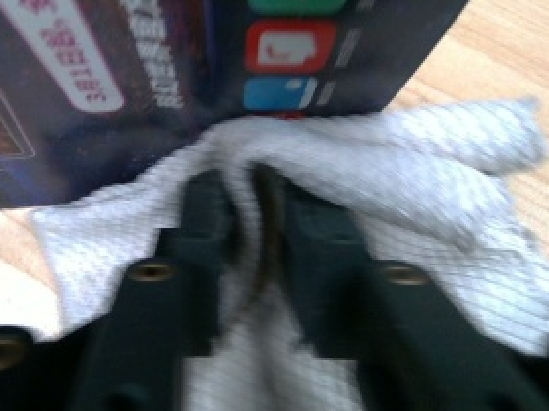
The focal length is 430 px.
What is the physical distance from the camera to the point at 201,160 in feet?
0.324

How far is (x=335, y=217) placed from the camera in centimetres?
8.2

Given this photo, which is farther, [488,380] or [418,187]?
[418,187]

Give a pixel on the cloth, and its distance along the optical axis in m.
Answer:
[410,160], 0.099 m

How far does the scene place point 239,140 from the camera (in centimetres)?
9.4

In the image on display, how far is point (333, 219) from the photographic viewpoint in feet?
0.268

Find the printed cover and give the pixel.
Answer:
(97, 56)

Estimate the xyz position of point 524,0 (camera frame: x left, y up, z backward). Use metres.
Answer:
(-0.084, 0.069, -0.154)

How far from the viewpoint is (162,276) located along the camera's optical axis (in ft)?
0.214

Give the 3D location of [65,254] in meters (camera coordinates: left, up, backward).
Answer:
(0.051, -0.012, -0.099)

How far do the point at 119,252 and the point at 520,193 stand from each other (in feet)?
0.368

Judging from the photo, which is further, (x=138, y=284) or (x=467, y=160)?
(x=467, y=160)

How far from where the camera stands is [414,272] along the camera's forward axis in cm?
7.0

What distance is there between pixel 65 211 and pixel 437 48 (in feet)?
0.413

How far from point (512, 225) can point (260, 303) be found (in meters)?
0.063

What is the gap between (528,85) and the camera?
143 millimetres

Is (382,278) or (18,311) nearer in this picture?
(382,278)

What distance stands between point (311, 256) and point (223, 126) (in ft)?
0.125

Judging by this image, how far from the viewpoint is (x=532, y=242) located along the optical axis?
0.110 meters
